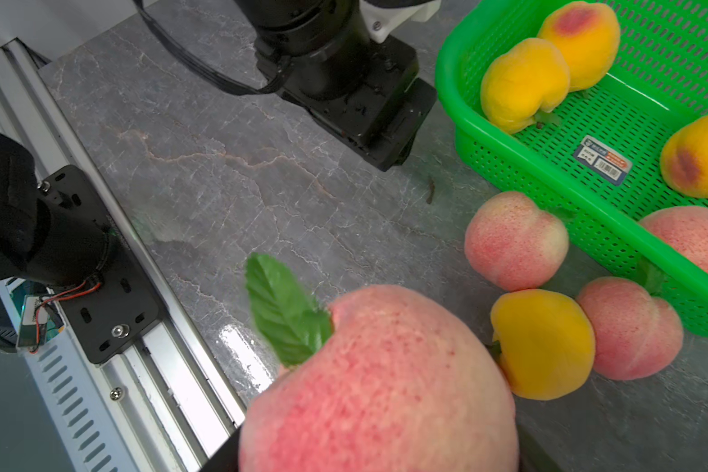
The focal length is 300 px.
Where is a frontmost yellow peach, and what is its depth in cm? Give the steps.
Position in the image: (524, 85)
Edge pixels: (503, 55), (541, 111)
Apparent size = sqrt((541 - 503)^2 + (111 - 55)^2) = 68 px
Physical size ≈ 6.1 cm
Depth = focal length * physical size / apparent size = 300 * 6.1 / 68 = 26.9 cm
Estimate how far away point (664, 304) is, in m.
0.227
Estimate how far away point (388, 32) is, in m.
0.196
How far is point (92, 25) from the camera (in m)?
0.424
